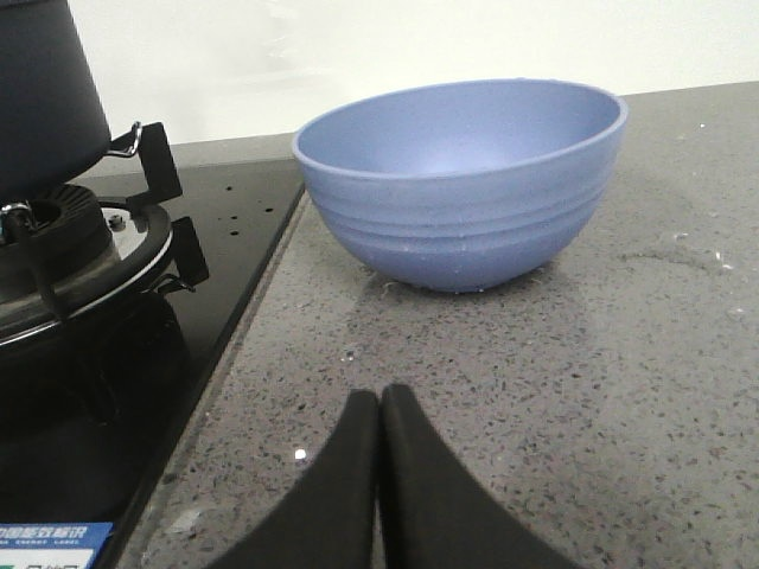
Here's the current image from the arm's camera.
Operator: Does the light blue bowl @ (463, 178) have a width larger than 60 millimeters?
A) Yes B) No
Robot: A)
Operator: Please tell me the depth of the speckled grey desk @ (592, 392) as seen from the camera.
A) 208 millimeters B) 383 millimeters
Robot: A)
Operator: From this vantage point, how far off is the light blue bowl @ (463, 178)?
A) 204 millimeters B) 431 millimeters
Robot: A)
